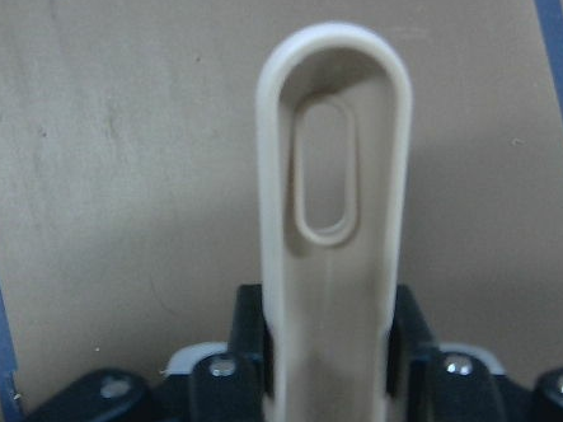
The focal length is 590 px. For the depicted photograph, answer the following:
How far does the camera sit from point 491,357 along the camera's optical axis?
0.377 ft

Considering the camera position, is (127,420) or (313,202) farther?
(313,202)

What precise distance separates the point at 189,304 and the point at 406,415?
0.400 ft

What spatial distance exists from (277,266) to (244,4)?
133 millimetres

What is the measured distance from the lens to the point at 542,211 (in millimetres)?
229

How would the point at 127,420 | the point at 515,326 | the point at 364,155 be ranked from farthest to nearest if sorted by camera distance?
the point at 515,326
the point at 364,155
the point at 127,420

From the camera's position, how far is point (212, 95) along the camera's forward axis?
23.2 centimetres

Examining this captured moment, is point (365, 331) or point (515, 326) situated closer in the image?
point (365, 331)

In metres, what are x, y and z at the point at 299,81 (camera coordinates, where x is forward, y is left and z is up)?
(0.140, -0.004, 0.031)

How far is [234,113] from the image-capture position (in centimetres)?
23.2

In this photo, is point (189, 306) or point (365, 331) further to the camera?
point (189, 306)

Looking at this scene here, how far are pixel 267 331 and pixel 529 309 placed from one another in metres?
0.133

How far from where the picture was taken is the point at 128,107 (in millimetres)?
233

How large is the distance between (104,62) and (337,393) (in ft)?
0.509

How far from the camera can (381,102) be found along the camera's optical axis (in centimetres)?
15.1

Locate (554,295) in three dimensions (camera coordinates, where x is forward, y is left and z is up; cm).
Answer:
(22.8, -10.5, -3.3)

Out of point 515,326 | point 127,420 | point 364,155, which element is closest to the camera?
point 127,420

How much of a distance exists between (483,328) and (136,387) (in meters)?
0.162

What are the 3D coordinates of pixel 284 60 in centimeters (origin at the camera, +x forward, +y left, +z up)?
(13.0, -0.1, 3.4)

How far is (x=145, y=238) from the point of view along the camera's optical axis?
0.760ft

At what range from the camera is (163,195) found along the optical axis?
0.760 feet

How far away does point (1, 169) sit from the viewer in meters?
0.234

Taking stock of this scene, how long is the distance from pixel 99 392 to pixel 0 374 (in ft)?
0.509
